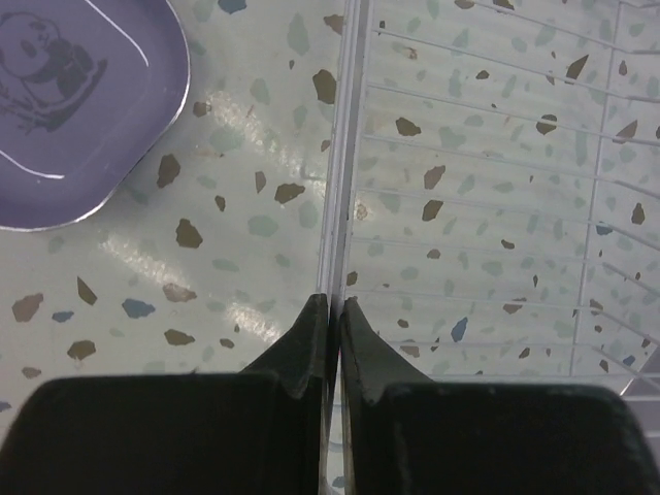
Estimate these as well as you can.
**Question:** Measure the surface at (34, 274) to the surface at (615, 331), straight line. Use centimeters. Leave out the unit.
**Answer:** 47

**Question:** Is the surface at (615, 331) in excess of 90 cm from the lens? Return a boolean.
**Answer:** false

**Question:** Of the two, the surface at (607, 61) and the surface at (330, 144), which is closest to the camera?
**Answer:** surface at (330, 144)

**Question:** Please estimate how far the surface at (178, 124) lies from the surface at (244, 21). Use centimeters. Leave out the unit.
**Answer:** 7

**Question:** The surface at (34, 274) is how far from the camera? Use centimeters. Leave out the unit.
**Answer:** 24

